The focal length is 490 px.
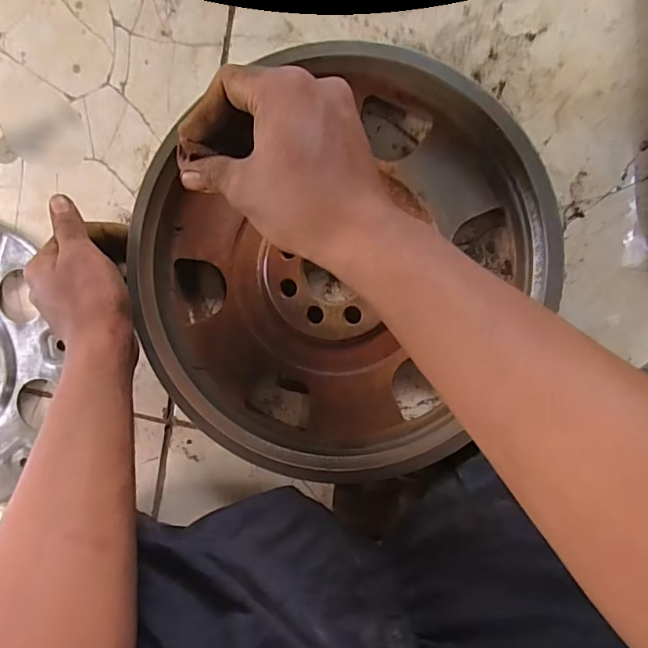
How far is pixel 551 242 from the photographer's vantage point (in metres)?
0.33

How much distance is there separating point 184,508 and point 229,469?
0.187ft

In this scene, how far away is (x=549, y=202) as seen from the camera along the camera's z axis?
321 mm

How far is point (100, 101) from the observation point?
42.4cm

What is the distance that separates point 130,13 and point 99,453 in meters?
0.36

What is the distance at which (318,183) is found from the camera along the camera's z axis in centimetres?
23.2

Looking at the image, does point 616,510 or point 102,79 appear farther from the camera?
point 102,79

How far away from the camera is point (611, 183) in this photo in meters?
0.36

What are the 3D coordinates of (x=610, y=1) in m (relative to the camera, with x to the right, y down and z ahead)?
(0.205, -0.231, 0.351)

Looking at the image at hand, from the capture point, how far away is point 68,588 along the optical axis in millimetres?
239

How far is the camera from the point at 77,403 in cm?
30.3

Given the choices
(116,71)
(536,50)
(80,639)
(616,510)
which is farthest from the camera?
(116,71)

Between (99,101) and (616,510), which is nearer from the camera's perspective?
(616,510)

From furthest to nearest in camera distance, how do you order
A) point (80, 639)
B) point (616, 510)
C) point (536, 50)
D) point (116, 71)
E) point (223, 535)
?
point (116, 71)
point (536, 50)
point (223, 535)
point (80, 639)
point (616, 510)

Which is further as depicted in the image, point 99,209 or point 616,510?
point 99,209

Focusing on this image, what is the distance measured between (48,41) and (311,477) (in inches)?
17.05

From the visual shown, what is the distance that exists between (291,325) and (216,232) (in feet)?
0.32

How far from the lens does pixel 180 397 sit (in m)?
0.38

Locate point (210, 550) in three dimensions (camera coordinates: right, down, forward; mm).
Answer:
(-71, 142, 307)

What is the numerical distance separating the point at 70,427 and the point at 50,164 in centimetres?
26.1

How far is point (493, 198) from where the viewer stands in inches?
13.90

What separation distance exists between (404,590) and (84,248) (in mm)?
322

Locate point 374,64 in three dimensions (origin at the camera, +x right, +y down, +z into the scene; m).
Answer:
(0.036, -0.183, 0.345)
